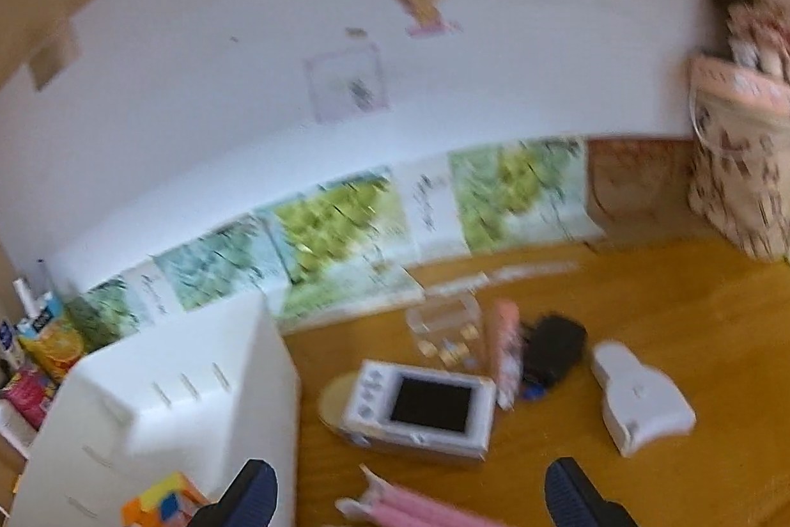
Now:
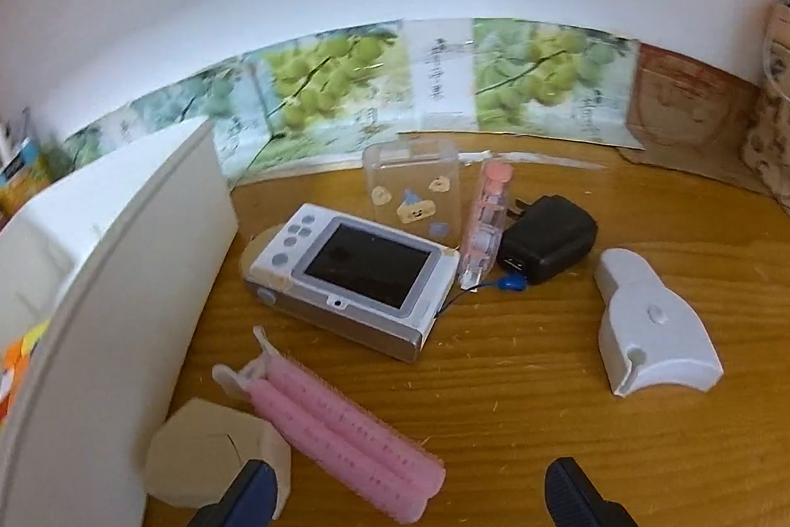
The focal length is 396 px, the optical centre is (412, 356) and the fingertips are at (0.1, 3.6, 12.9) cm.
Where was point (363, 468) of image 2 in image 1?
out of view
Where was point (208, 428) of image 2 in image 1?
out of view
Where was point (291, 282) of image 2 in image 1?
[380, 428]
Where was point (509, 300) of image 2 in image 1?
[534, 405]
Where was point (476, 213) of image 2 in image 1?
[501, 349]
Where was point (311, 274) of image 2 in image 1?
[395, 420]
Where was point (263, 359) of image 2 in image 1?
[375, 489]
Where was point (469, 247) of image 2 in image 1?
[501, 376]
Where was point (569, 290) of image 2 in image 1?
[575, 385]
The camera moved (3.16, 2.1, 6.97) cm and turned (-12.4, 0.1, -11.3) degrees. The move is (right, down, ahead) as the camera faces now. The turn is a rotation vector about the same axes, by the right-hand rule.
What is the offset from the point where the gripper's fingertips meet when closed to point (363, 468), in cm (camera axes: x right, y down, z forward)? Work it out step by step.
Match in image 1: out of view, so can't triangulate
Depth ≈ 13.0 cm
Right of the camera ≈ -1.7 cm
Down from the camera ≈ 3.8 cm
Offset = (right, down, depth) − fingertips = (-1.7, 3.8, 13.0) − (0.1, 3.6, 12.9) = (-1.8, 0.2, 0.1) cm
Would the fingertips close on that exact spot? yes
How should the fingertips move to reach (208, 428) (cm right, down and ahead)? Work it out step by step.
Match in image 1: out of view, so can't triangulate
Depth ≈ 13.8 cm
Right of the camera ≈ -8.0 cm
Down from the camera ≈ 2.8 cm
Offset = (right, down, depth) − fingertips = (-8.0, 2.8, 13.8) − (0.1, 3.6, 12.9) = (-8.1, -0.8, 0.9) cm
Would the fingertips close on that exact spot? no
